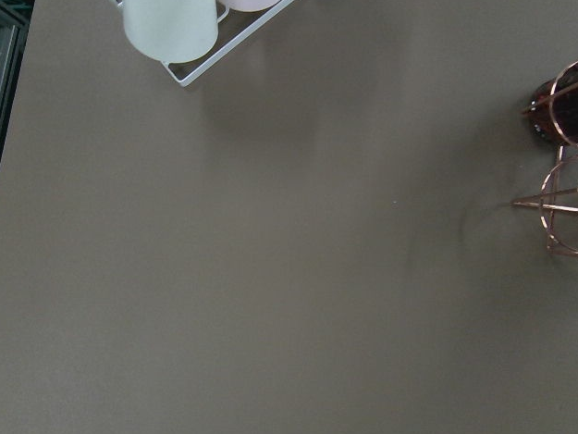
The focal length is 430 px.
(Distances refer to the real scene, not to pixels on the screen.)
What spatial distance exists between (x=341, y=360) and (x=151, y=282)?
21.1 centimetres

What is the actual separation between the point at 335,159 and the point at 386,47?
131 mm

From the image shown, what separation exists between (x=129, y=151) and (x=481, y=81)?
376mm

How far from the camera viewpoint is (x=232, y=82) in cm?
45.8

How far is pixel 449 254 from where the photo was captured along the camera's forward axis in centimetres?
43.9

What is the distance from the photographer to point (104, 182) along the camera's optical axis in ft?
1.490

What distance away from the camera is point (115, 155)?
456 mm

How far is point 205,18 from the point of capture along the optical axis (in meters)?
0.340

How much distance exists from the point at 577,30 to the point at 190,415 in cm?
56.7

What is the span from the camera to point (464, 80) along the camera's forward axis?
45.0 centimetres

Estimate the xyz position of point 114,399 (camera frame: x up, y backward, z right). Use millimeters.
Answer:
(-187, -439, -179)

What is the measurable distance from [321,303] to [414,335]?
99mm

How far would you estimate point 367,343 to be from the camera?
435mm

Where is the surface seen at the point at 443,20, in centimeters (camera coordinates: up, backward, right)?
(20.7, -45.5, 16.3)

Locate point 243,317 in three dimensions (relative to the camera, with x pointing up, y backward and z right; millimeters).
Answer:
(-103, -440, -46)

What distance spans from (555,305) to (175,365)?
39.0 cm

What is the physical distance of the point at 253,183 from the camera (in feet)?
1.475

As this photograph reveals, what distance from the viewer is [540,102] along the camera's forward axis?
1.373 feet
